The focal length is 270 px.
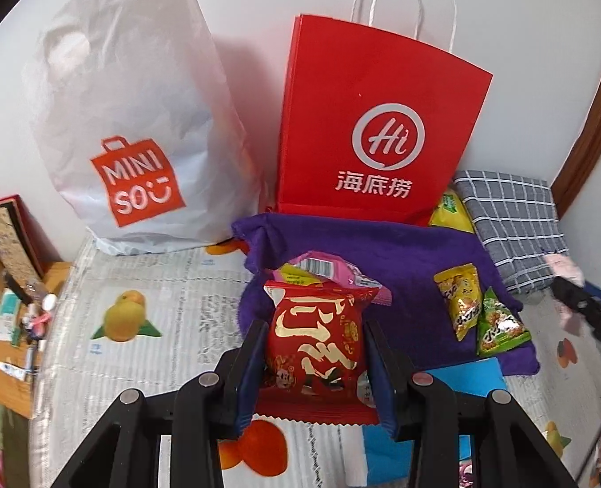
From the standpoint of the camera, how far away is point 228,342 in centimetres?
24.6

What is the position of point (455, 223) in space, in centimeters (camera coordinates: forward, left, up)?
(37.8, -24.1, 3.5)

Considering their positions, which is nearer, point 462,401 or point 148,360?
point 462,401

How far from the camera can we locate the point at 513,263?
333 millimetres

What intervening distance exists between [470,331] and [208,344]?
0.988 feet

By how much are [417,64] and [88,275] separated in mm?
448

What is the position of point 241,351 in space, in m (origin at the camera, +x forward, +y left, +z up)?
(0.087, 0.020, -0.036)

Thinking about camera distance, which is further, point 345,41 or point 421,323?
point 421,323

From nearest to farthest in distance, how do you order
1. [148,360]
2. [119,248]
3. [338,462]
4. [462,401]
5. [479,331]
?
[462,401] < [338,462] < [148,360] < [479,331] < [119,248]

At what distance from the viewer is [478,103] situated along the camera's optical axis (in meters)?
0.238

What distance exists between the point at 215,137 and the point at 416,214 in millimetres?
276

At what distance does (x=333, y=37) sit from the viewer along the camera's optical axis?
0.193m

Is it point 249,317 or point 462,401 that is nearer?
point 462,401

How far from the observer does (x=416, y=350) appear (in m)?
0.259

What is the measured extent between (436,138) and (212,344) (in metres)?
0.328

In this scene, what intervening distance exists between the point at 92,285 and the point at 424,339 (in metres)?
0.401

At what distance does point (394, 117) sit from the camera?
25.4 centimetres

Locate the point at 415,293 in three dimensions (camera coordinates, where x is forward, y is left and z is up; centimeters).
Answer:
(31.6, -14.4, -6.1)

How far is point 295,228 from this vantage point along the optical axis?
0.340 metres

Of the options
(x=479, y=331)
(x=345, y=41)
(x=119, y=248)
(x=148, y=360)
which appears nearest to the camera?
(x=345, y=41)

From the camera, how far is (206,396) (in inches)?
2.55

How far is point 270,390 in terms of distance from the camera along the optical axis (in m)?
0.092

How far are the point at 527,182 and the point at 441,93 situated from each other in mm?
383
